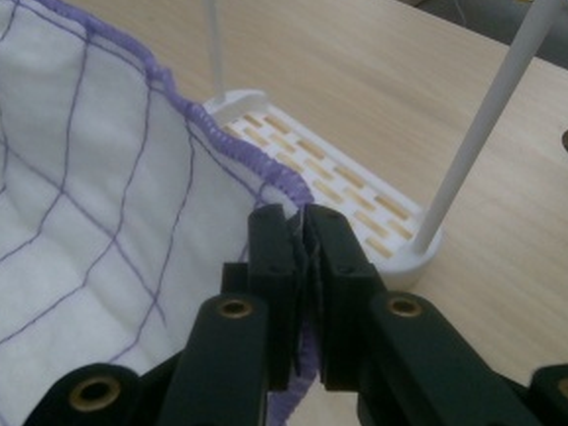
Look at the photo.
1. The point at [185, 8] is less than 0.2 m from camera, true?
No.
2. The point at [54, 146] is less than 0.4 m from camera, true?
Yes.
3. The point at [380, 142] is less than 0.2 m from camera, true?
No.
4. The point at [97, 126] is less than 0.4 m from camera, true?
Yes.
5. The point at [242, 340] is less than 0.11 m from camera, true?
Yes.
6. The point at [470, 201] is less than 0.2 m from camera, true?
No.
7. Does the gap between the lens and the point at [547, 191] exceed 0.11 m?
Yes.
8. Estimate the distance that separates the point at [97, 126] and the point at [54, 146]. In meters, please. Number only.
0.038
